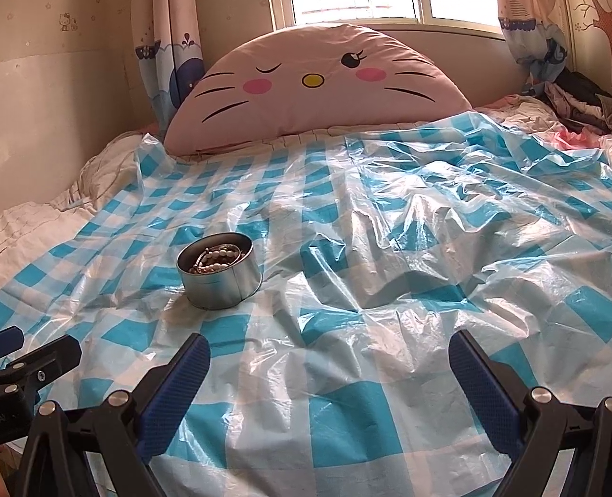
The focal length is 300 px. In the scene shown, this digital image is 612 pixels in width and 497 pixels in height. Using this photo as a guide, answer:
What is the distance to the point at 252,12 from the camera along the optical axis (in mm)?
955

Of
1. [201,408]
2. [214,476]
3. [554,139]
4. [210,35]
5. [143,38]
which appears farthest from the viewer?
[210,35]

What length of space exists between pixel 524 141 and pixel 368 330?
1.731ft

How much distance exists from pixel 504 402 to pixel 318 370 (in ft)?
0.514

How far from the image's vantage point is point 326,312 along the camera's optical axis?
277mm

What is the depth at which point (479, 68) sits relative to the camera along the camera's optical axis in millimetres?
983

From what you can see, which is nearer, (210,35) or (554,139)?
(554,139)

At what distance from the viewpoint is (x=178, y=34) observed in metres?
0.858

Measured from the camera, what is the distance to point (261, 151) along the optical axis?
93.8cm

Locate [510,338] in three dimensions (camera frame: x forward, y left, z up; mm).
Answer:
(177, -155, -69)

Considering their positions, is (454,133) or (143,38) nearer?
(454,133)

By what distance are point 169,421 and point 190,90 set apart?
48.57 inches

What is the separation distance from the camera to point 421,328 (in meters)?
0.218

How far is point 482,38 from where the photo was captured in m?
0.909

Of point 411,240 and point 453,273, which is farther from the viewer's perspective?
point 411,240

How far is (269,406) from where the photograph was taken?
184 mm

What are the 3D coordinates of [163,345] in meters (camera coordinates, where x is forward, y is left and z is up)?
(0.267, 0.149, -0.098)

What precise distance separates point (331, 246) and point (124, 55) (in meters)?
1.521

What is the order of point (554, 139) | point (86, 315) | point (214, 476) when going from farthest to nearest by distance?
point (554, 139), point (86, 315), point (214, 476)

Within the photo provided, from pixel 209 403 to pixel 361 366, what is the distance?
0.118 metres

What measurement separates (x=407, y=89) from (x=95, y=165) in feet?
3.598

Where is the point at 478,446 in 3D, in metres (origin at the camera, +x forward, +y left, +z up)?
(0.130, -0.105, -0.125)

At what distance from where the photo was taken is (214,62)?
105.2 centimetres
